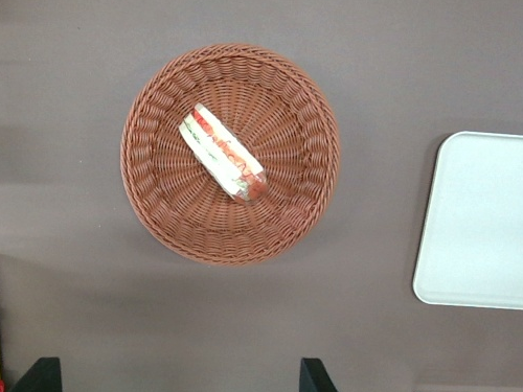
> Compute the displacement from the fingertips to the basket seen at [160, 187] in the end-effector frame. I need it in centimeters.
In the end effector's own frame, reaching the basket seen at [160, 187] takes a move of 6.3 cm to the left, 4.8 cm up and 44.1 cm forward.
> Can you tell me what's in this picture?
A round woven basket holding a wrapped, sandwich-like item sits on a grey surface, with a pale rectangular tray to the right and dark gripper tips at the bottom edge.
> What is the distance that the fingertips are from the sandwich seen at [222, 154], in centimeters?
Distance from the fingertips to the sandwich seen at [222, 154]: 36.6 cm.
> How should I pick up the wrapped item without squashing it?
Grip it gently across its narrow middle.
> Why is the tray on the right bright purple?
It isn't purple; it's a pale whitish colour.
